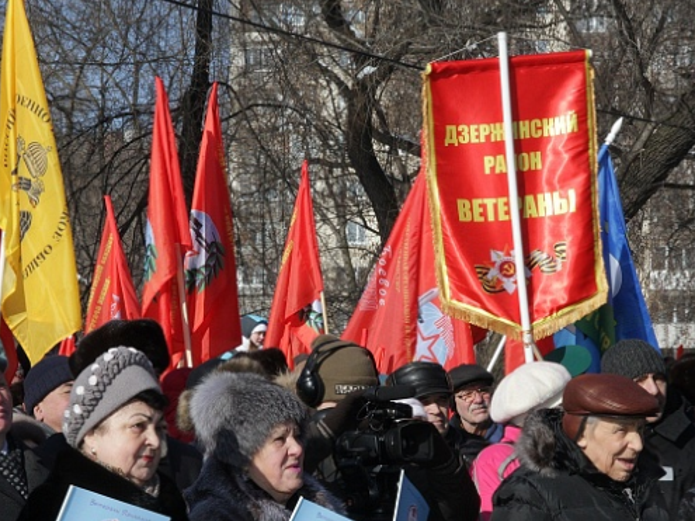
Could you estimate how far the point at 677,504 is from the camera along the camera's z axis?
4317 mm

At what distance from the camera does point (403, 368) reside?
580cm

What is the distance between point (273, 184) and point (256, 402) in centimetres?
1079

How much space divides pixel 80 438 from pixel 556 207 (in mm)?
3936

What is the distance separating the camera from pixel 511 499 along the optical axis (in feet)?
13.6

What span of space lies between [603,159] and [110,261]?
3.16m

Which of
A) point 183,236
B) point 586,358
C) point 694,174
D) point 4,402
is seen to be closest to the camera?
point 4,402

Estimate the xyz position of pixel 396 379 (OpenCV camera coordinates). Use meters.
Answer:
(0.19, 0.46, 5.80)

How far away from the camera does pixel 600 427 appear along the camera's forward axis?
13.9 feet

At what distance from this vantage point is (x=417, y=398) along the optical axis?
560cm

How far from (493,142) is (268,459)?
3725 mm

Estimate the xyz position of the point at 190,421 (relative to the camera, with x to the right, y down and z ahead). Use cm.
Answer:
(-48, 49, 453)

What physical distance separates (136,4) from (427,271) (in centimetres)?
529

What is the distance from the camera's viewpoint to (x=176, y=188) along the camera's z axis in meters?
9.12

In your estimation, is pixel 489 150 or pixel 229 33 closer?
pixel 489 150

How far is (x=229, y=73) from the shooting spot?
1422 centimetres

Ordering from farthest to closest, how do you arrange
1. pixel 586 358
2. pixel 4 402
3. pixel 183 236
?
1. pixel 183 236
2. pixel 586 358
3. pixel 4 402

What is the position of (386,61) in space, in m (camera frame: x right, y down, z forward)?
(0.35, -1.77, 13.34)

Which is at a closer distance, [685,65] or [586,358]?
[586,358]

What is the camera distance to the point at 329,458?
16.1 ft

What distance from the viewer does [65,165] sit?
45.3ft

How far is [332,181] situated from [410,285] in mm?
7447

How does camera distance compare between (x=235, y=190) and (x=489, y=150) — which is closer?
(x=489, y=150)
